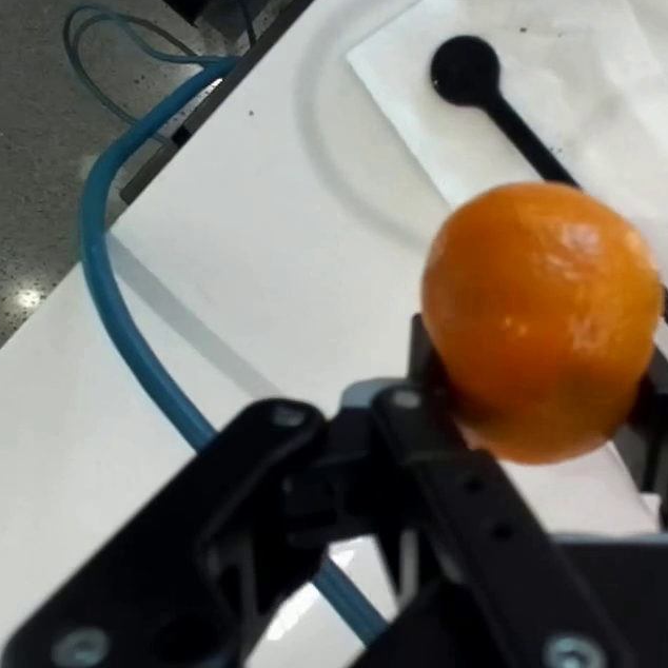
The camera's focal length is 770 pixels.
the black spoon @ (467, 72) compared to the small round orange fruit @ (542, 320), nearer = The small round orange fruit
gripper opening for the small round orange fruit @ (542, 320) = 44 mm
